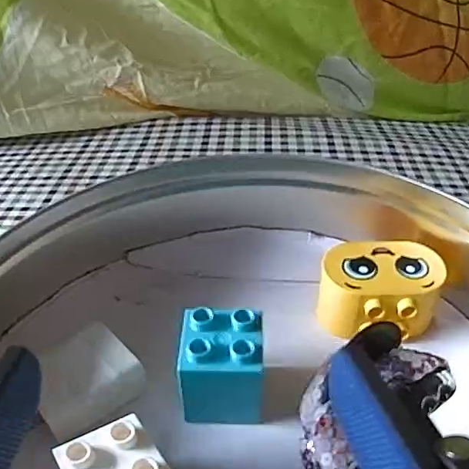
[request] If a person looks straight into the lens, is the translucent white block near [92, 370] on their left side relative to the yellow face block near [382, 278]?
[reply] no
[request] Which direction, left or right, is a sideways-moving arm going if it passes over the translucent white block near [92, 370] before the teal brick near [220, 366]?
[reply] right
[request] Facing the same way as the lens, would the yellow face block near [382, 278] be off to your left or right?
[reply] right
